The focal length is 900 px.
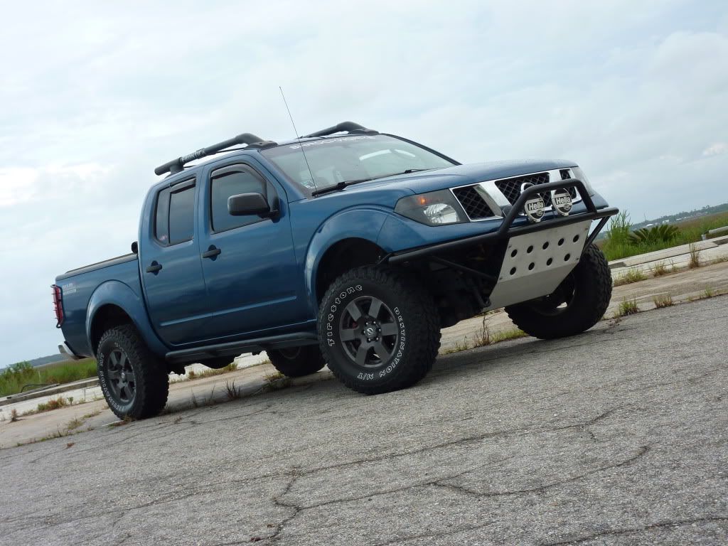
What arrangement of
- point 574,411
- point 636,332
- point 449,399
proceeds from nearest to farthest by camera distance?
point 574,411, point 449,399, point 636,332

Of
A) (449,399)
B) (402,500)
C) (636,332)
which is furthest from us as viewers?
(636,332)

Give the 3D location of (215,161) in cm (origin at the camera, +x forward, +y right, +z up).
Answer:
(734, -122, 92)

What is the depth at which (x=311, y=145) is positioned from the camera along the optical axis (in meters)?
7.15

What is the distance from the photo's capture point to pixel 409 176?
6.23 meters

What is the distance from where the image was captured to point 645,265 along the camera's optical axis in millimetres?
13648

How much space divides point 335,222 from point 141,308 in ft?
8.49

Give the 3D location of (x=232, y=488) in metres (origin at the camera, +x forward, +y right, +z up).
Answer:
(4.18, -0.61, -1.01)

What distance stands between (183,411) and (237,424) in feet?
6.28

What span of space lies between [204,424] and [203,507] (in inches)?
113

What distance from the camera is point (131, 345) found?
308 inches

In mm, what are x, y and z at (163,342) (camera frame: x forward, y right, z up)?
(7766, -1735, -601)

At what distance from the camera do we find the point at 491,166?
19.8 ft

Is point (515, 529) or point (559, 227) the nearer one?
point (515, 529)

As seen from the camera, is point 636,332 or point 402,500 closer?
point 402,500

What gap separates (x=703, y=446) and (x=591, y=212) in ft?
10.2

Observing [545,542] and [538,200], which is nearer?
[545,542]

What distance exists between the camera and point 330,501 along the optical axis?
352cm

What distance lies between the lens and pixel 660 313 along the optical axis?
7.17 metres

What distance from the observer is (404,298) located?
18.4 ft

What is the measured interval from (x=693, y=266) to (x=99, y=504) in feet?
26.9

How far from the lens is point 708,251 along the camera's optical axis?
13.5 metres

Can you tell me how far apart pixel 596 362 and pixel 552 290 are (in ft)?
3.82
